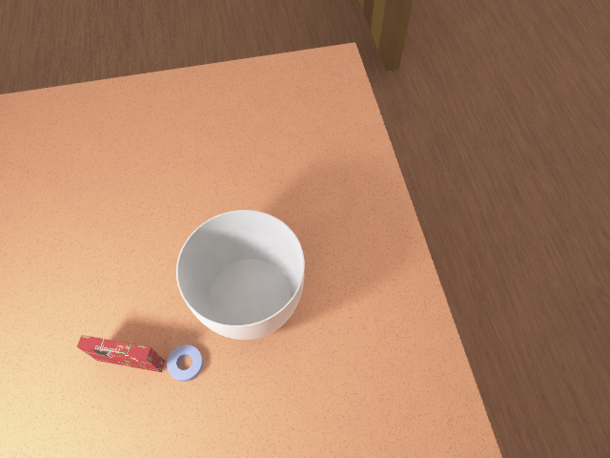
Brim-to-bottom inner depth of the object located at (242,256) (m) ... 0.162 metres
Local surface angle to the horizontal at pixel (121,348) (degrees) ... 1 degree
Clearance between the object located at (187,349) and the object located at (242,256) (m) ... 0.054 metres
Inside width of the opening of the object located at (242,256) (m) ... 0.235 metres
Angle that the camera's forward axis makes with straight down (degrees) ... 29 degrees
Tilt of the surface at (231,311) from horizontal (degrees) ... 0 degrees
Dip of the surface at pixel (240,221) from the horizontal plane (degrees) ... 88 degrees
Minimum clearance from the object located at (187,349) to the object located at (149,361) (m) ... 0.010 metres
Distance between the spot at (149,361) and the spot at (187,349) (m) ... 0.097 metres
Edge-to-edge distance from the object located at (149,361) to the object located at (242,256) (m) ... 0.098 metres
